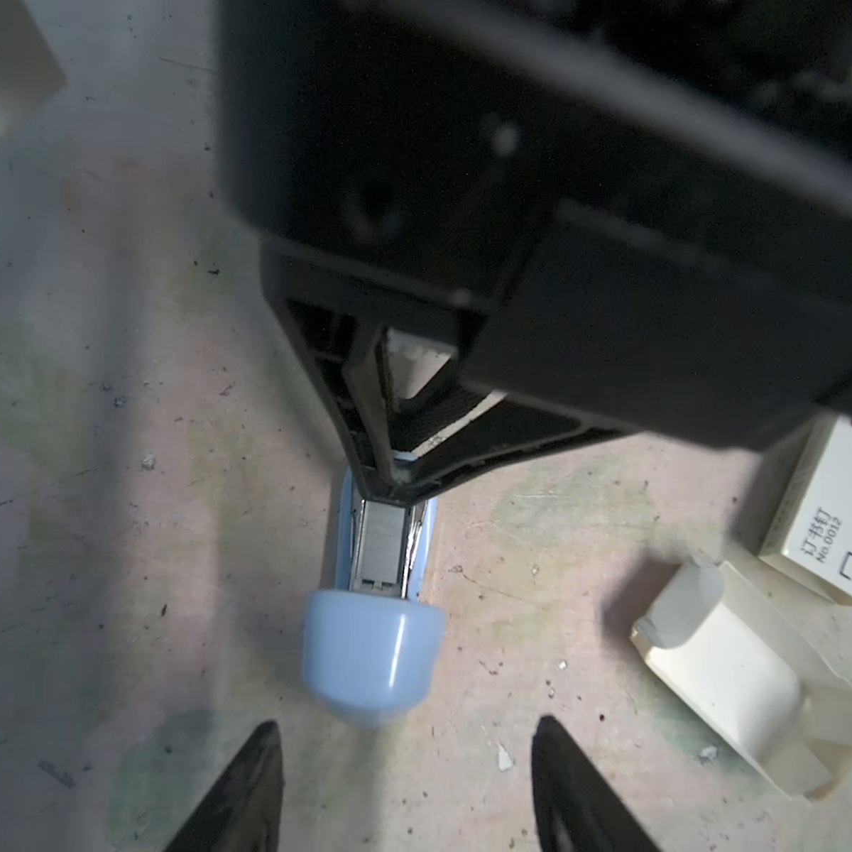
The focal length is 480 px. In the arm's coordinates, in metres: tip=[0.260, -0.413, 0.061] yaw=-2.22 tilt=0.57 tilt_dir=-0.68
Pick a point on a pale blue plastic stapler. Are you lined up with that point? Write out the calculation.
Pale blue plastic stapler: pixel (370, 658)
Going straight down, the gripper lands at: (398, 705)
Offset right in the image ≈ -0.007 m
Offset up in the image ≈ 0.011 m
Image right, in the arm's axes = (cos(yaw), sin(yaw)) = (cos(-2.22), sin(-2.22)) = (-0.605, -0.797)
Image up, in the arm's axes = (-sin(yaw), cos(yaw)) = (0.797, -0.605)
Move = offset right * image right + offset up * image up = -0.007 * (-0.605, -0.797) + 0.011 * (0.797, -0.605) = (0.013, -0.001) m
New position = tip + move = (0.260, -0.413) + (0.013, -0.001) = (0.273, -0.414) m
Distance to move = sqrt(0.013^2 + (-0.001)^2) = 0.013 m
Lined up (within 0.02 m)? 0.013 < 0.02, so yes
